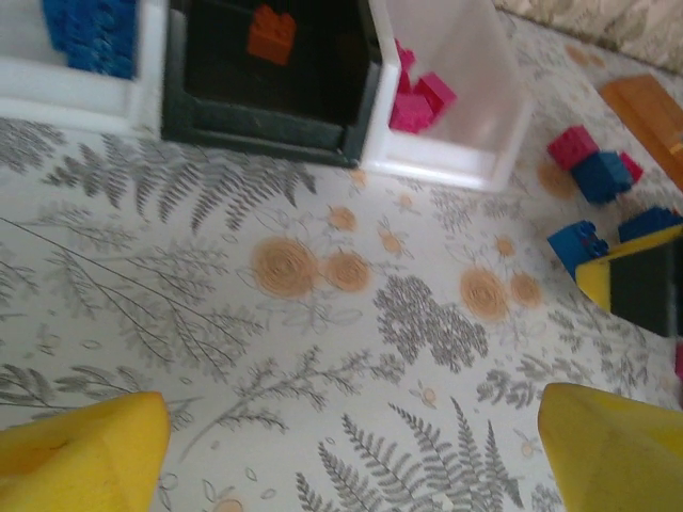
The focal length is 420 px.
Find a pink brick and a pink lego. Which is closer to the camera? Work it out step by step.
Pink brick: at (430, 85), depth ≈ 33.3 cm
Pink lego: at (574, 144), depth ≈ 39.7 cm
Compare the depths: 33.3 < 39.7
Answer: pink brick
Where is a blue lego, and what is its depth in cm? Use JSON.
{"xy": [574, 244], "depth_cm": 31.8}
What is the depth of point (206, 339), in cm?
21.7
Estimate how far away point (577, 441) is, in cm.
8.0
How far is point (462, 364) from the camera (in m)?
0.268
